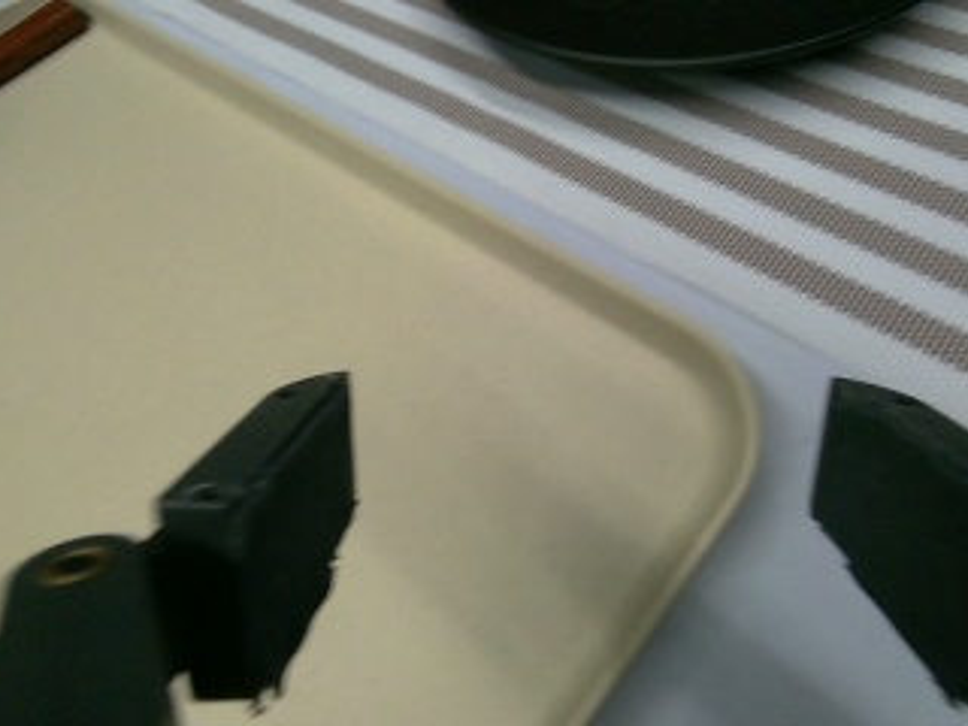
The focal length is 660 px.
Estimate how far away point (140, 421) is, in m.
0.189
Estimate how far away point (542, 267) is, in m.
0.187
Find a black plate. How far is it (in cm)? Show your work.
Location: (606, 31)
Edge pixels: (491, 33), (866, 33)
Size in pixels = 866 - 491 = 375 px
Physical size ≈ 11.7 cm
Distance from the camera = focal length · physical size / size in pixels = 660 · 11.7 / 375 = 20.6 cm
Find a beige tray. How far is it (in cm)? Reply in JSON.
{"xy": [158, 252], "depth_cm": 22.1}
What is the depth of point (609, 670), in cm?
13.3
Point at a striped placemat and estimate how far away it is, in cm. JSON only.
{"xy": [878, 189], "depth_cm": 19.4}
